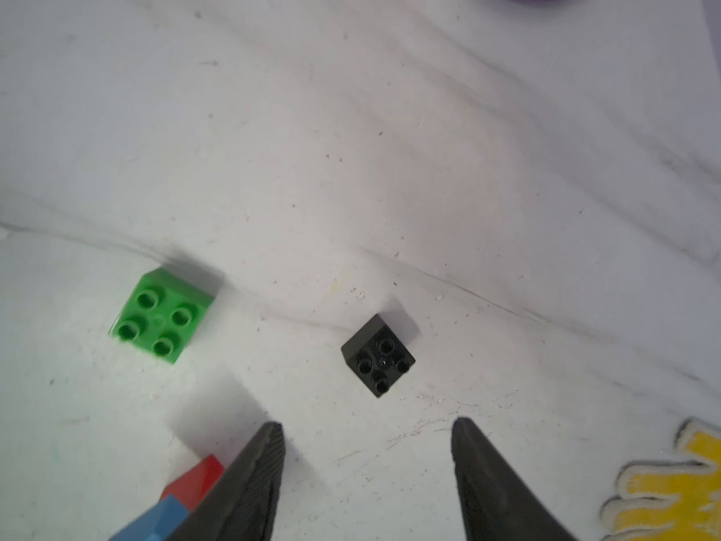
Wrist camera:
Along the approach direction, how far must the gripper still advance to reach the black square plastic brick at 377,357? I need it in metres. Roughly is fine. 0.08m
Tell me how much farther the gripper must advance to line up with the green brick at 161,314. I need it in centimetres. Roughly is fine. 6cm
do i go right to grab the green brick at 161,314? No
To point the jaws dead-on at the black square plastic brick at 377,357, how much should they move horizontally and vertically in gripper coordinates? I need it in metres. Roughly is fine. Right: 0.01m, then down: 0.04m
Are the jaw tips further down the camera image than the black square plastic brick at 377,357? Yes
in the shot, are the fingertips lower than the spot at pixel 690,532 No
